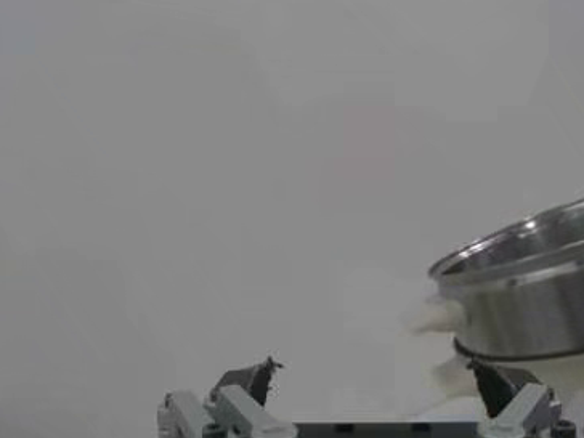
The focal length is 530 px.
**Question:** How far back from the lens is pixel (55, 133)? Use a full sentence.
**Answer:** In camera coordinates, pixel (55, 133) has a depth of 738 mm.

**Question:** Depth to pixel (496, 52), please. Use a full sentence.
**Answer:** The camera sees pixel (496, 52) at a depth of 744 mm.

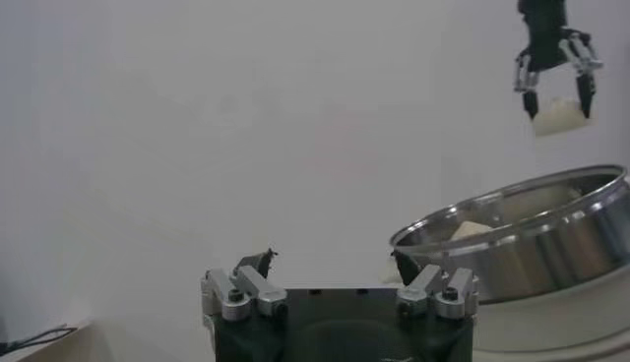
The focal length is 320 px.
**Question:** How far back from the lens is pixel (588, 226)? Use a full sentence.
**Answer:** In camera coordinates, pixel (588, 226) has a depth of 293 mm.

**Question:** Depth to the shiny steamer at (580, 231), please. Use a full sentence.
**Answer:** The camera sees the shiny steamer at (580, 231) at a depth of 293 mm.

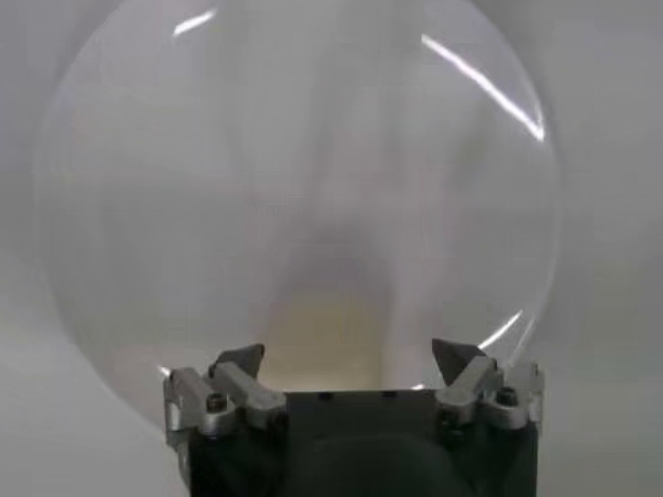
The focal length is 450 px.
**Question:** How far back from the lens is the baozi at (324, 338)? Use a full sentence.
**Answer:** In camera coordinates, the baozi at (324, 338) has a depth of 287 mm.

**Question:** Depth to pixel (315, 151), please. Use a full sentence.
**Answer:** The camera sees pixel (315, 151) at a depth of 291 mm.

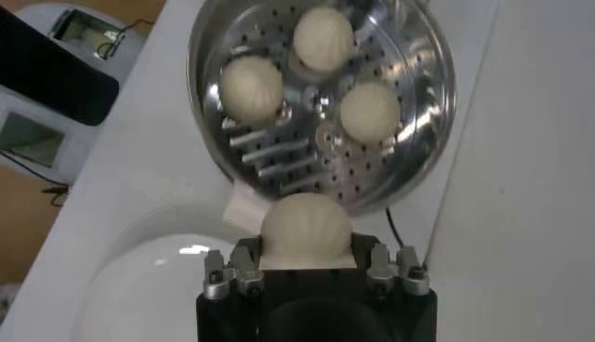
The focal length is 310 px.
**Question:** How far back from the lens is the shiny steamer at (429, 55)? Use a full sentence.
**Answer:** In camera coordinates, the shiny steamer at (429, 55) has a depth of 364 mm.

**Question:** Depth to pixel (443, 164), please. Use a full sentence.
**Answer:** The camera sees pixel (443, 164) at a depth of 583 mm.

